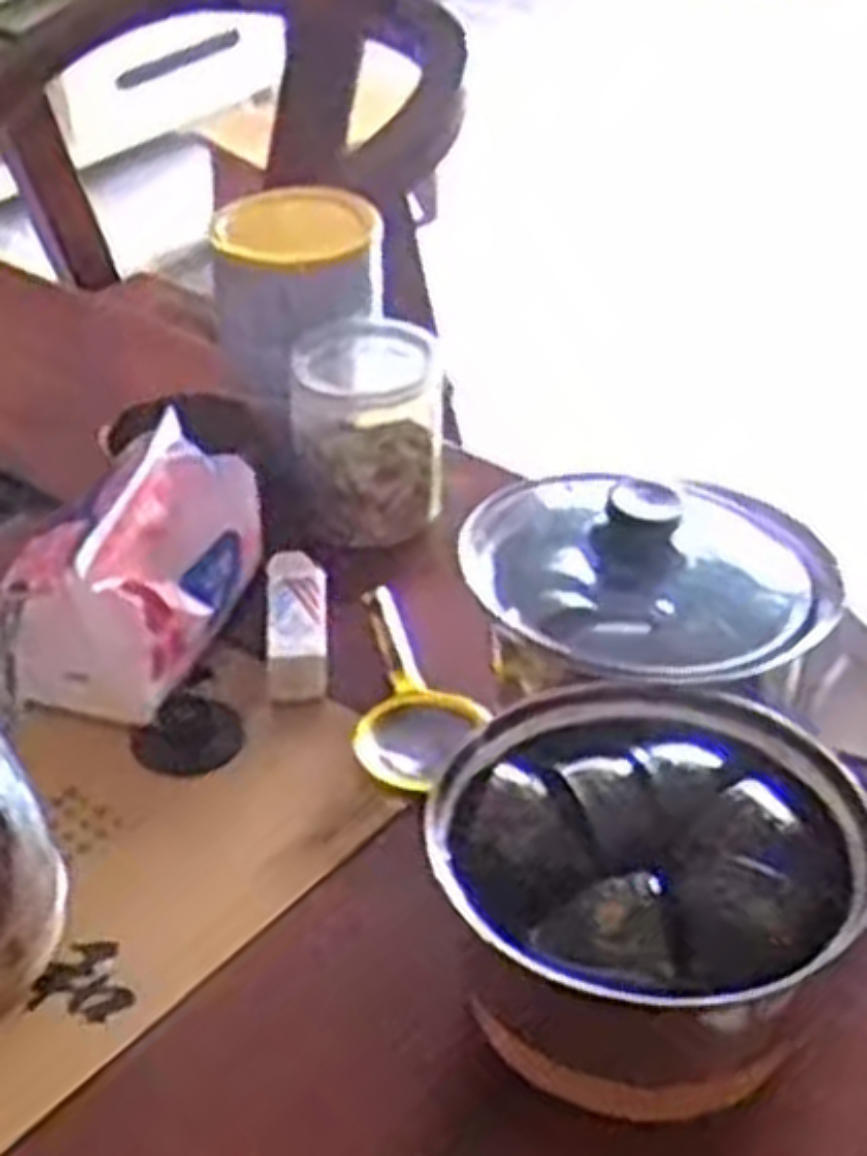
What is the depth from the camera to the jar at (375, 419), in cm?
86.4
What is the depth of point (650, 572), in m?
0.642
